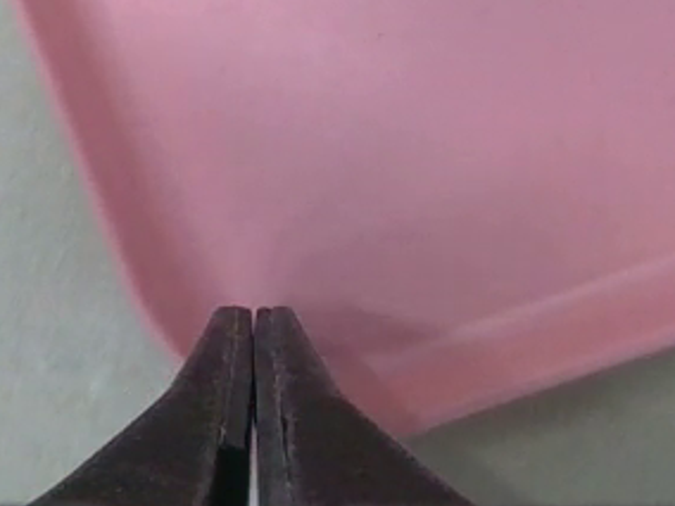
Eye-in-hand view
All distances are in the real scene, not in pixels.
> Length of the straight line joining the spot at <521, 286> and the spot at <265, 127>?
Roughly 4.5 centimeters in a straight line.
> In this picture, how far from the camera is the spot at <105, 426>?
Around 17.2 centimeters.
> If I'm looking through this camera, how far away is the spot at <331, 388>?
Roughly 11.0 centimeters from the viewpoint.
